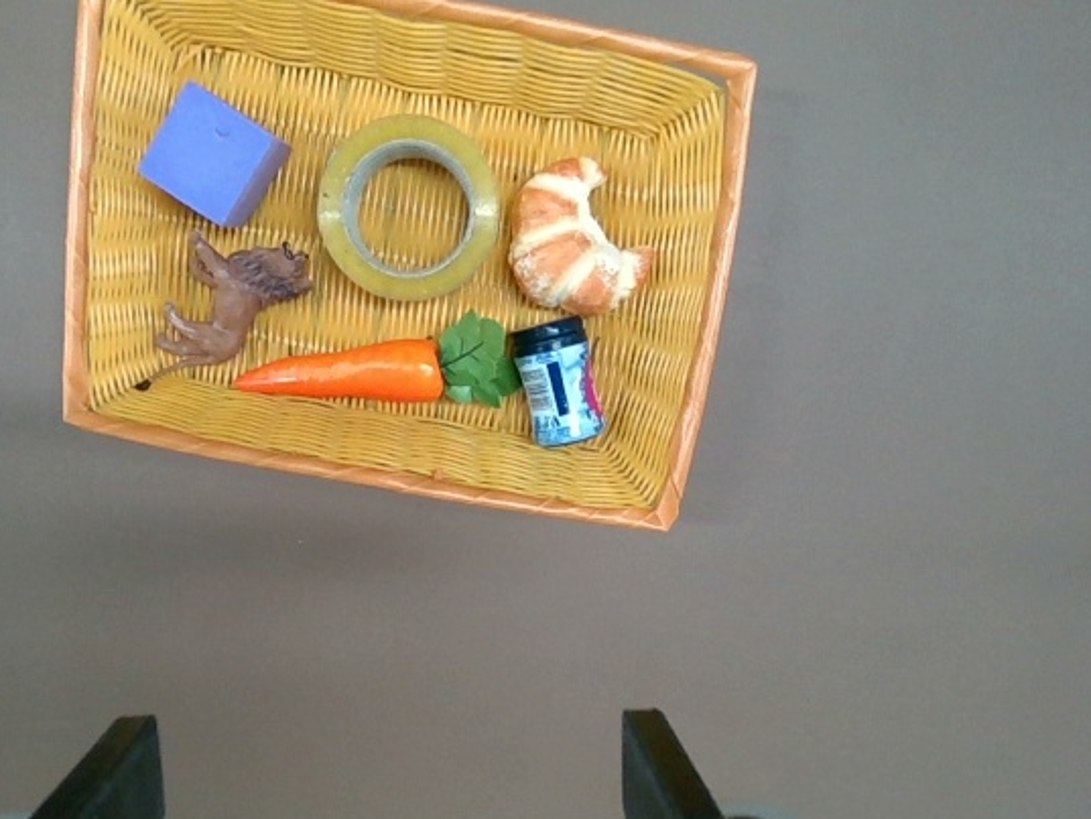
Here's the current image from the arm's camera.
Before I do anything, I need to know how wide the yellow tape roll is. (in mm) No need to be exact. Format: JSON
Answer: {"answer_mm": 109}
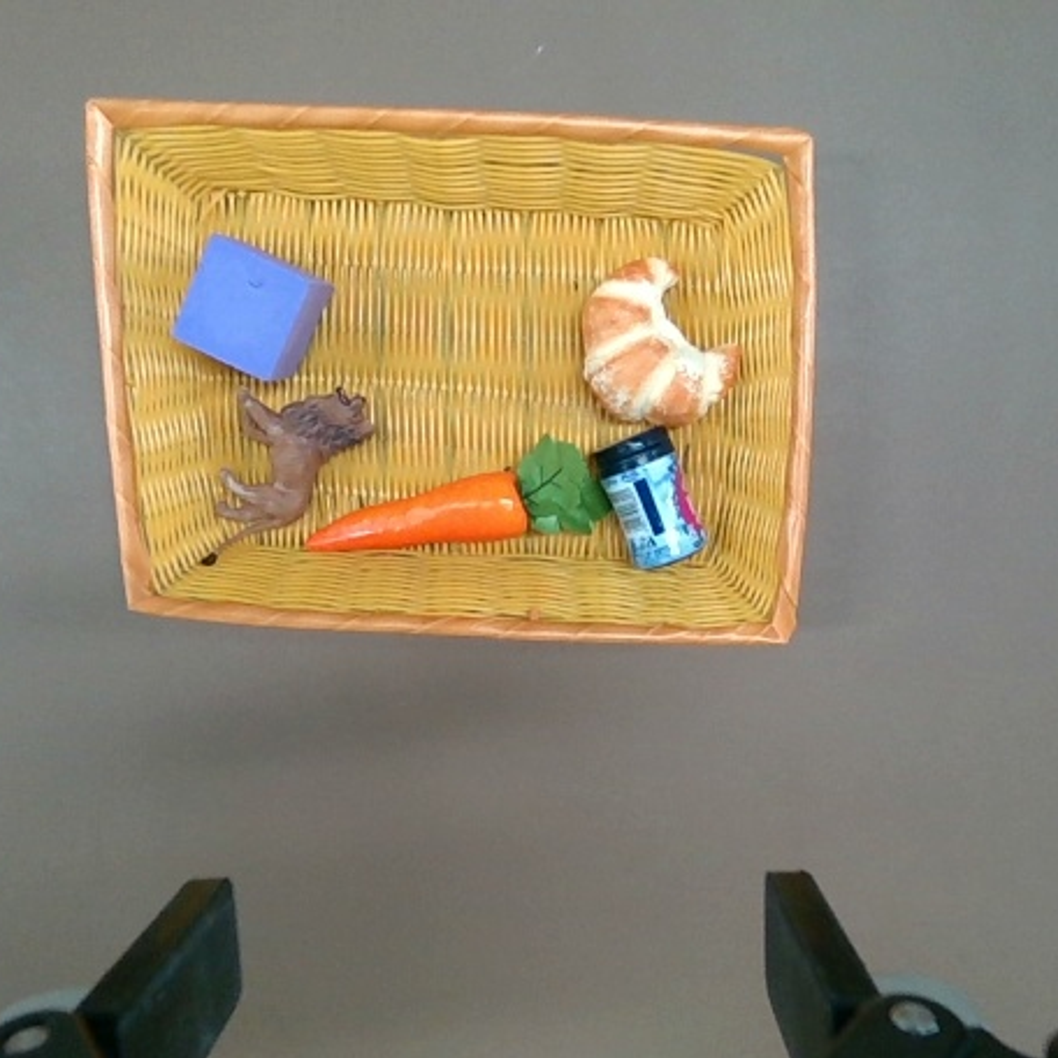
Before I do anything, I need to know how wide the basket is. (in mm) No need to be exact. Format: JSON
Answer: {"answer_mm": 388}
